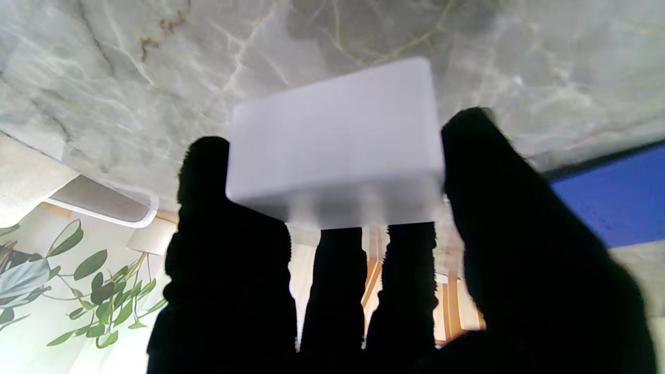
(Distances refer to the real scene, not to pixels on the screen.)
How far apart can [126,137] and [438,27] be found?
0.772ft

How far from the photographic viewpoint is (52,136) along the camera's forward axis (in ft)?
0.849

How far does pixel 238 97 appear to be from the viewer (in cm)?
14.3

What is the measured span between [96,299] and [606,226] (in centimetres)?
62.1

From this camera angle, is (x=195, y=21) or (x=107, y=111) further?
(x=107, y=111)

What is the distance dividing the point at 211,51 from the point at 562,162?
16.9 centimetres

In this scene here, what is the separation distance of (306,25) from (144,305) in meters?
0.508

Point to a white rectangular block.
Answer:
(332, 140)

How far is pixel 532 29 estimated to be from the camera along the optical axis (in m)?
0.081

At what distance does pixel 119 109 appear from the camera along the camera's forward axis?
182 mm

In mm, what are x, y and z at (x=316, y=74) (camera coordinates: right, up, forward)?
(-4, 47, 117)

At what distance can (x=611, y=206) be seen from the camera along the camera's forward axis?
0.487ft

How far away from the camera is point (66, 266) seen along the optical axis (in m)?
0.452

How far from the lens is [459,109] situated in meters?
0.117

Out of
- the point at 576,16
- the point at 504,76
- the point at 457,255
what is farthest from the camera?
the point at 457,255

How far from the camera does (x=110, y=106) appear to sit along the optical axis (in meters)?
0.182

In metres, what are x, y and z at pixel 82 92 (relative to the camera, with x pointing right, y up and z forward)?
(-0.149, 0.059, 0.171)

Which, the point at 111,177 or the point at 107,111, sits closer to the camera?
the point at 107,111
